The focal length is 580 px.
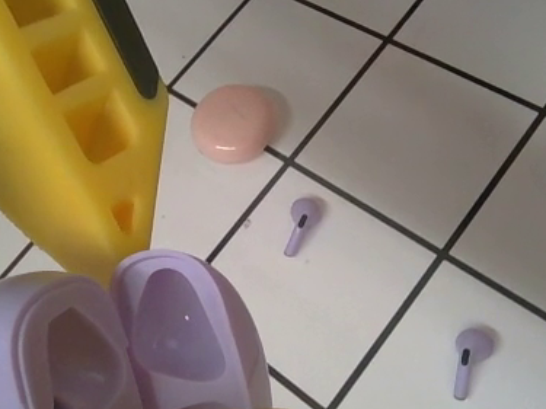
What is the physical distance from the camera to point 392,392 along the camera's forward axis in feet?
0.899

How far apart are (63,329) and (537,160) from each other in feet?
0.954

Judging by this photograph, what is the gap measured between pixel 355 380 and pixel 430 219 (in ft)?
0.306

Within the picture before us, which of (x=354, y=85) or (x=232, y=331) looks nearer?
(x=232, y=331)

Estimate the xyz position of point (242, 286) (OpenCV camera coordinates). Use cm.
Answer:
(-1.7, 4.4, 30.9)

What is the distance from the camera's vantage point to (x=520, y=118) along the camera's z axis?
0.324 meters

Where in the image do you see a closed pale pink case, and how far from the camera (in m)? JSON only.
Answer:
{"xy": [240, 121], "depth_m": 0.332}

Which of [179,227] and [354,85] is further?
[354,85]

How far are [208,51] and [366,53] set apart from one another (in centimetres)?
10.2

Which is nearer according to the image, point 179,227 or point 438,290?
point 438,290

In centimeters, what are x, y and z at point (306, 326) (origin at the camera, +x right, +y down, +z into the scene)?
(1.7, 6.3, 29.4)

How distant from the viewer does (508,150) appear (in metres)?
0.317

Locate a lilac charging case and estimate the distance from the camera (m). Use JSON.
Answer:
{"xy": [51, 373], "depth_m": 0.077}

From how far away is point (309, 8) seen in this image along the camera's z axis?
0.382 metres

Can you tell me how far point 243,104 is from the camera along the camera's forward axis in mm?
336

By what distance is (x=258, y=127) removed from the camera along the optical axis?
331 millimetres

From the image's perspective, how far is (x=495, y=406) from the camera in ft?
0.866

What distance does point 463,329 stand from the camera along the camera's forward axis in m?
0.281

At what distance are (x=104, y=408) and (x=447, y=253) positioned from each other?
0.803ft
